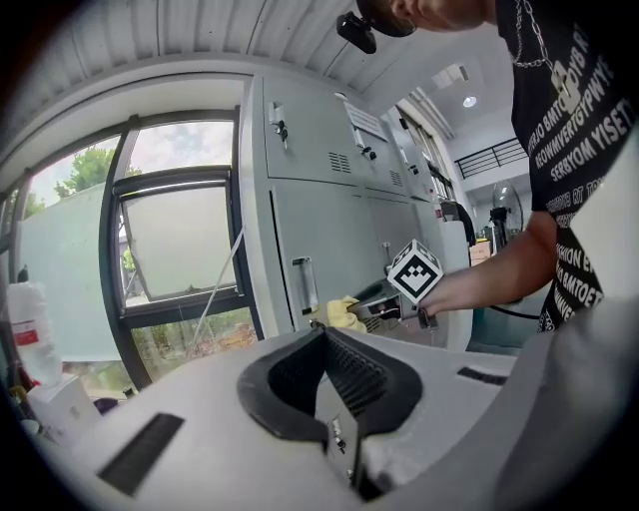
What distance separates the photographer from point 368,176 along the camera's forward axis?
451 millimetres

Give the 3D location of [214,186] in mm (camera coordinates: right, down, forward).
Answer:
(-749, -476, 885)

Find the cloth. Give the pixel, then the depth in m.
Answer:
(340, 311), 0.290 m

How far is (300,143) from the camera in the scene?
338 millimetres

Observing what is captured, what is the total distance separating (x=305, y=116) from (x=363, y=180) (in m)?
0.268

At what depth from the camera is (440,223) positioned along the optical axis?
0.739 metres

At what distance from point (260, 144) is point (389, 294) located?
415 millimetres

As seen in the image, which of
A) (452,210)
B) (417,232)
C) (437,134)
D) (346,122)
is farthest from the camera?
(437,134)

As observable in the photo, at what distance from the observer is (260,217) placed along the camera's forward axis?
275 mm

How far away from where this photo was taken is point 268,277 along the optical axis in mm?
270

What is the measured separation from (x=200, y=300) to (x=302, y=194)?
2.920ft

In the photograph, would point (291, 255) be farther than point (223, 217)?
No

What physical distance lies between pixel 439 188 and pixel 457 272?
14.344 ft

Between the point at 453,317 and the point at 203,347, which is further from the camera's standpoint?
the point at 203,347

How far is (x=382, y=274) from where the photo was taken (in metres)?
0.422

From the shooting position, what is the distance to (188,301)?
69.7cm

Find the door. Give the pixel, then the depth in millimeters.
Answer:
(329, 224), 344 millimeters

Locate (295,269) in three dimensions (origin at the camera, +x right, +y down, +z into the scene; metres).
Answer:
(-0.047, 0.031, 0.279)

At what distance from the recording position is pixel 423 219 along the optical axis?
0.615 metres
